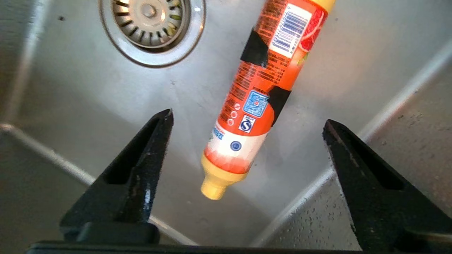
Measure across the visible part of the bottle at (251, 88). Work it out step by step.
Actual size ≈ 5.1 cm
Opposite edges: (233, 80), (284, 105)
Size in pixels = √((284 − 233)² + (105 − 80)²) = 57 px
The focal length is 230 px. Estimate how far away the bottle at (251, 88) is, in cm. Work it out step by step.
Depth = focal length × actual size / size in pixels = 230 × 5.1 / 57 = 20.6 cm
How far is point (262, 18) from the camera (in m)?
0.19
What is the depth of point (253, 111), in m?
0.20
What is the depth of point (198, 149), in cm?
27.9
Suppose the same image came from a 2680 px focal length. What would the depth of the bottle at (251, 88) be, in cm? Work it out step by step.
Depth = focal length × actual size / size in pixels = 2680 × 5.1 / 57 = 239.8 cm
